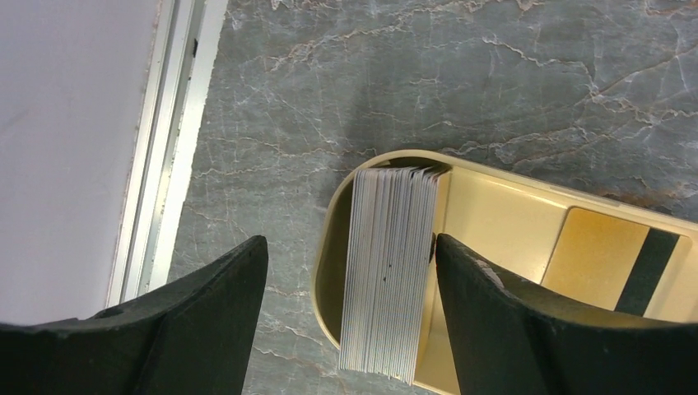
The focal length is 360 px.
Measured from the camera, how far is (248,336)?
4.73 inches

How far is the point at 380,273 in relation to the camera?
5.50 inches

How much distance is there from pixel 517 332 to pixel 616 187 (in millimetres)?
134

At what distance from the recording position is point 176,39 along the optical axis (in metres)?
0.219

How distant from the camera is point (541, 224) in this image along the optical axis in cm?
17.3

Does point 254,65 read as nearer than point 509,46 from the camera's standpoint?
No

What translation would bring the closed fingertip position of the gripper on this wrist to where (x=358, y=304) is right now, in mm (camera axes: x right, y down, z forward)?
(3, 24, -5)

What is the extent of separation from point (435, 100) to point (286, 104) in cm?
8.0

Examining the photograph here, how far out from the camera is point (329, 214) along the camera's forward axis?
17.1cm

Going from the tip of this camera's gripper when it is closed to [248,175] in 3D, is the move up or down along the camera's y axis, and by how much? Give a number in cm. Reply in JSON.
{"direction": "up", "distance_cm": 3.2}

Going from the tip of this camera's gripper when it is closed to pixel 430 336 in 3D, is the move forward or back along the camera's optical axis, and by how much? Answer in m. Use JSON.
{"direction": "forward", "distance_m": 0.036}

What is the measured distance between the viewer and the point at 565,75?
165mm

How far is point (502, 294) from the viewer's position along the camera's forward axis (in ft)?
0.276

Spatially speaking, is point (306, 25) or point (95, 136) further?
point (95, 136)

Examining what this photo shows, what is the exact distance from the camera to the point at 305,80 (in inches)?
7.56

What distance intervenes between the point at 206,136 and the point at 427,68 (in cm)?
13.2

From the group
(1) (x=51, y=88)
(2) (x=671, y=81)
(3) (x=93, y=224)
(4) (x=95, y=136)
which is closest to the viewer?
(2) (x=671, y=81)

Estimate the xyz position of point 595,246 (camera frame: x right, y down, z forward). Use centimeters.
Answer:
(11.5, 2.3, 16.9)

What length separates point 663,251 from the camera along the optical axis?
163mm

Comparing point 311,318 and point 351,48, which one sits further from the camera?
point 311,318

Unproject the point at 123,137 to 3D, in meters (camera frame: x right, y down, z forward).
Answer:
(-0.164, -0.043, 0.250)

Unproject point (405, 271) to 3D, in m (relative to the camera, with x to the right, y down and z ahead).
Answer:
(0.020, 0.028, 0.137)

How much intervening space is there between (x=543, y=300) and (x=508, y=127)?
0.115 meters

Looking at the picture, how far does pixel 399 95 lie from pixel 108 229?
240mm

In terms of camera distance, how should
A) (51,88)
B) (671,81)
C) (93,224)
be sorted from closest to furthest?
1. (671,81)
2. (51,88)
3. (93,224)

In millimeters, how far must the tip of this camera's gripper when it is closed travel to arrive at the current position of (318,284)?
29

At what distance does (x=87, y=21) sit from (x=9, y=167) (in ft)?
0.298
